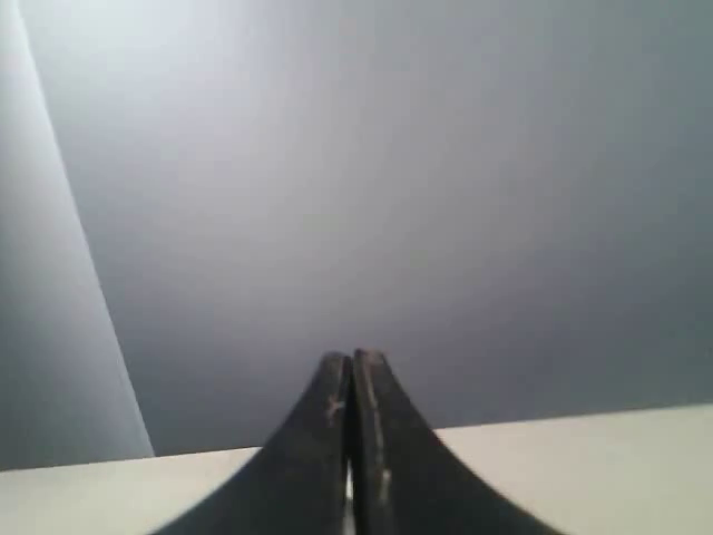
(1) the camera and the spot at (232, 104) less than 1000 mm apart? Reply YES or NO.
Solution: YES
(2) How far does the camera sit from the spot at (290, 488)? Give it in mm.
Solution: 68 mm
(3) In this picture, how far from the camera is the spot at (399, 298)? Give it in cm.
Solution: 91.5 cm
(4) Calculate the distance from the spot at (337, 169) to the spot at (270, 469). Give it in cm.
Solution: 81.7 cm
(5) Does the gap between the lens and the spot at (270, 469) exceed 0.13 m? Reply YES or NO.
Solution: NO
